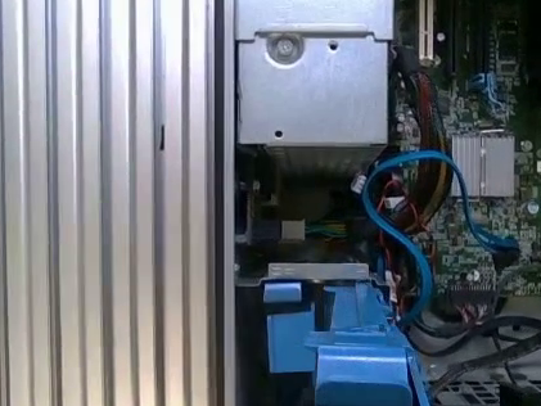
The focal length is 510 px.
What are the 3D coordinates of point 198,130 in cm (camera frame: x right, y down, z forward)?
(-5.2, -5.3, 38.7)

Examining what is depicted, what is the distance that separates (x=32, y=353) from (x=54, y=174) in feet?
0.438

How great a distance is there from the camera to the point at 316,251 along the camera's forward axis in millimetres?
306

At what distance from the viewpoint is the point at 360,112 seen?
0.214 metres

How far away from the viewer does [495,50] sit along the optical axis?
0.352 m

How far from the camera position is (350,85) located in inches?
8.46

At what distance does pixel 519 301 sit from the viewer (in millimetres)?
351

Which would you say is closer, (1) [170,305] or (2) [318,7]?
(2) [318,7]

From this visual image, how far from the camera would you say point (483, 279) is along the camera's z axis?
0.344m

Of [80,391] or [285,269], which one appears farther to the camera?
[80,391]

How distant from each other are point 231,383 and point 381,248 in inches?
5.19

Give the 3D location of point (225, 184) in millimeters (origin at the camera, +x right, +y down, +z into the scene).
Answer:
(-18, -7, 212)

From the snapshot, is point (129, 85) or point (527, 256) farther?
point (129, 85)

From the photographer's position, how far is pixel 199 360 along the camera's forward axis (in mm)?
374

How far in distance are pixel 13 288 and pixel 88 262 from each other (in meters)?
0.058

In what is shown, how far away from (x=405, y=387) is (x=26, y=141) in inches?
14.33

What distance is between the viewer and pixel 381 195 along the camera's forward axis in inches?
12.34
